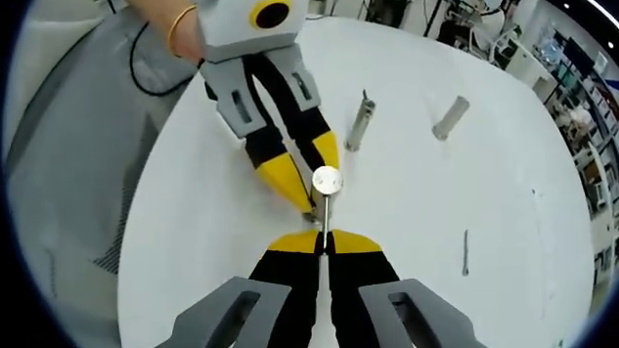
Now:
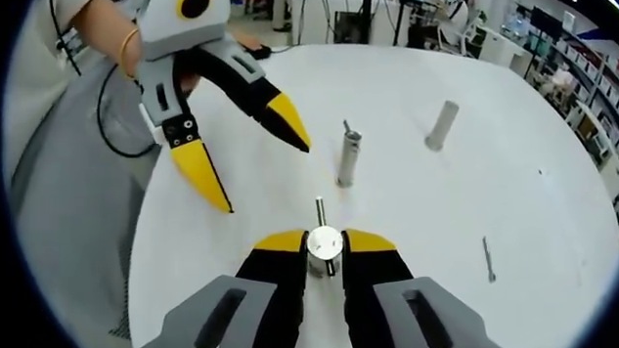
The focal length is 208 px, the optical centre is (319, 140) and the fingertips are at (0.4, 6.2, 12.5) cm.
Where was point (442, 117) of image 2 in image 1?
[452, 110]
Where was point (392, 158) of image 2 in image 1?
[399, 135]
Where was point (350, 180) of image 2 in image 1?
[357, 145]
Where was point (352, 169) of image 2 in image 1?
[361, 135]
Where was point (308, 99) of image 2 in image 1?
[331, 65]
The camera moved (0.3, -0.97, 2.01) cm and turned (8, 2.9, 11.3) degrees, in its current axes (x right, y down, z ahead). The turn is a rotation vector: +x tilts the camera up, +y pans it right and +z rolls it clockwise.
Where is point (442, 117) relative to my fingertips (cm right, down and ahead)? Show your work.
Match in image 1: (452, 110)
Lens distortion: too large to triangulate
Estimated depth ≈ 21.0 cm
Right of the camera ≈ 14.3 cm
Down from the camera ≈ -2.7 cm
Offset = (right, down, depth) - fingertips = (14.3, -2.7, 21.0) - (0.4, 6.2, 12.5) = (13.9, -8.9, 8.5) cm
Between the fingers? no
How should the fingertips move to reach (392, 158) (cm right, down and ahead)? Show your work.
Match in image 1: (399, 135)
Lens distortion: small
Without the rotation = (399, 135) rotated by (-8, -2.9, -11.3) degrees = (388, 149)
Disparity in y = 149 - 158 = -9 px, too small to triangulate
Estimated depth ≈ 22.5 cm
Right of the camera ≈ 8.3 cm
Down from the camera ≈ 2.1 cm
Offset = (right, down, depth) - fingertips = (8.3, 2.1, 22.5) - (0.4, 6.2, 12.5) = (7.9, -4.1, 10.0) cm
Between the fingers? no
